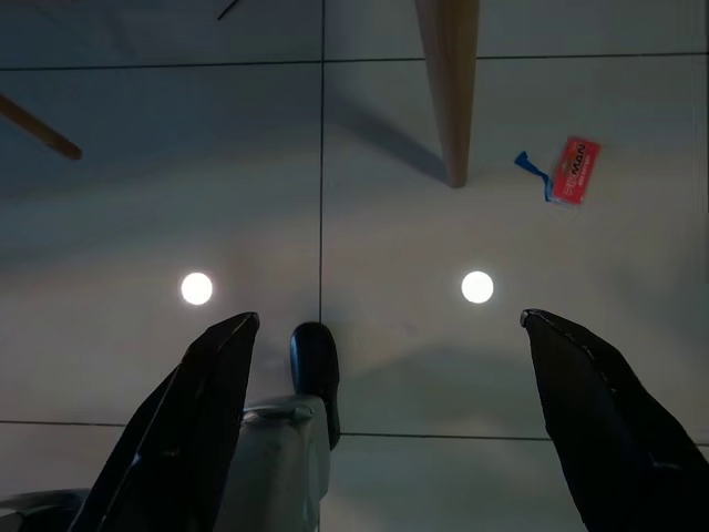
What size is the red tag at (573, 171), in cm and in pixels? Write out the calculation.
Physical span ~ 9.7 cm
Opposite edges: (564, 200), (585, 139)
Span in pixels = sqrt((585 - 564)**2 + (200 - 139)**2) = 65 px
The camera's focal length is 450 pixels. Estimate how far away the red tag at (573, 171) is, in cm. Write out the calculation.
Distance from the camera = focal length * physical span / span in pixels = 450 * 9.7 / 65 = 67.2 cm
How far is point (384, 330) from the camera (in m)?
0.679
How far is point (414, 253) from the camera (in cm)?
68.0
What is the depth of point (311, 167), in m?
0.705
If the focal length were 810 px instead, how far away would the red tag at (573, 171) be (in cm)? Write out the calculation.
Distance from the camera = focal length * physical span / span in pixels = 810 * 9.7 / 65 = 120.9 cm
